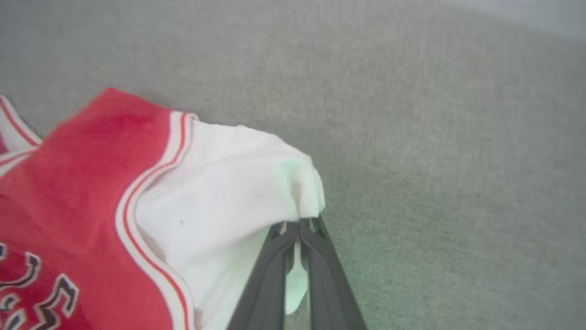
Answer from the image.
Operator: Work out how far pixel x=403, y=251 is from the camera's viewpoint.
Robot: 159 mm
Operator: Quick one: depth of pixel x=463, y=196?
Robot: 167 mm
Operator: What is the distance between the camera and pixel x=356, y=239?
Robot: 163 mm
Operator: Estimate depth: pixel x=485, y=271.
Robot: 154 mm
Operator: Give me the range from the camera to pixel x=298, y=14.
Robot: 222 mm
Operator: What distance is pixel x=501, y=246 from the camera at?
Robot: 158 mm
